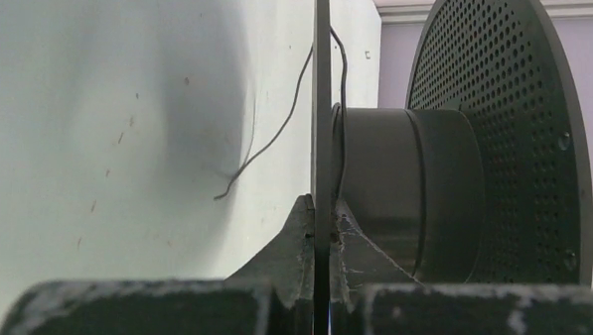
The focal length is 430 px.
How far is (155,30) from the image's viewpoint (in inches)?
8.32

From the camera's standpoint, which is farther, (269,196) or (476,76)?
(269,196)

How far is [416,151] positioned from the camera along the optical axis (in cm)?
17.0

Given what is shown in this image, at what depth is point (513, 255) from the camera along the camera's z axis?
131 millimetres

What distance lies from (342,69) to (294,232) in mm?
444

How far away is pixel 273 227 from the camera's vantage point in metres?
0.362

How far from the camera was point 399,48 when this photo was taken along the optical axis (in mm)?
816

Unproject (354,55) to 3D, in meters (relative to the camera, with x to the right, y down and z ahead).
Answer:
(0.082, -0.157, 0.592)

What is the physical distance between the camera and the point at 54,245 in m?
0.167

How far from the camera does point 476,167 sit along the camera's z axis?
0.522ft

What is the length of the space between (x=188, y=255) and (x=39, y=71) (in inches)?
5.03

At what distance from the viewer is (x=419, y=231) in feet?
0.531

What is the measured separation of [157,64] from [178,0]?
0.130 ft

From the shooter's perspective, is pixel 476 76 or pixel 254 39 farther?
pixel 254 39

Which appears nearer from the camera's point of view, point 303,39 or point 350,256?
point 350,256

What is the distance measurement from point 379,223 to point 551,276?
6.4cm

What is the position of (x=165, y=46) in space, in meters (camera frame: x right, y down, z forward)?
(-0.065, -0.061, 0.218)

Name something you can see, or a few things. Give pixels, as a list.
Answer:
- thin dark cable (277, 135)
